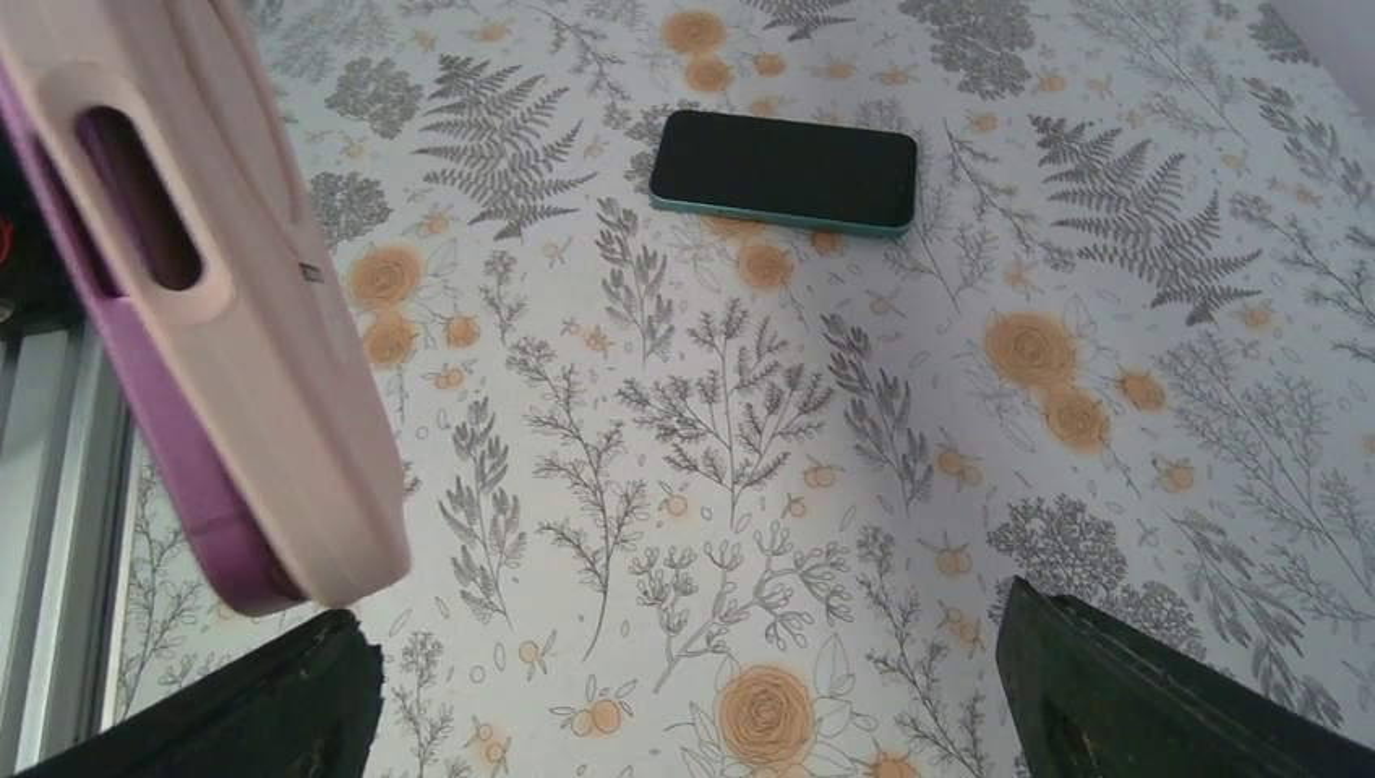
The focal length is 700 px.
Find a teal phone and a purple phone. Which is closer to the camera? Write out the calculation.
Teal phone: at (795, 174), depth ≈ 38.9 cm
Purple phone: at (226, 542), depth ≈ 8.2 cm
Compare the depths: 8.2 < 38.9
Closer to the camera: purple phone
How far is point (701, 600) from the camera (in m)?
0.304
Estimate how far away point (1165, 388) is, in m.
0.342
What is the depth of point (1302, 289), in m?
0.365
